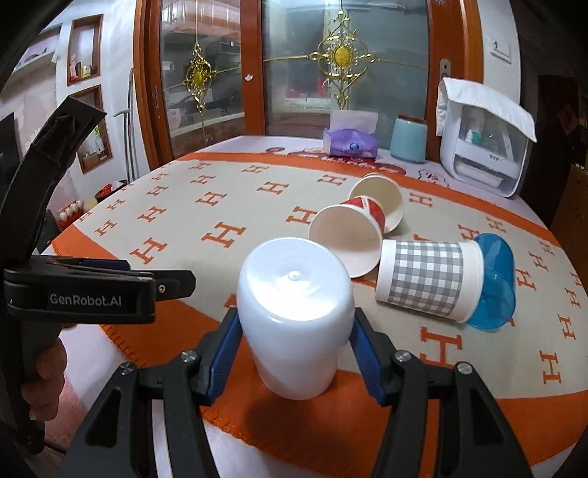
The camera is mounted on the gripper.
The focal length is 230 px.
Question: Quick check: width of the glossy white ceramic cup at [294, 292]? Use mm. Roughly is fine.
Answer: 50

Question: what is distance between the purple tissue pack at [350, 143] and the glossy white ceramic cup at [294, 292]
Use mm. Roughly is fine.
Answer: 542

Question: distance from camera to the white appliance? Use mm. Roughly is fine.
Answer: 402

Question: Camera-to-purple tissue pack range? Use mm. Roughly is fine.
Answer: 520

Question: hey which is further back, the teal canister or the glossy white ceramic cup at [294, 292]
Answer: teal canister

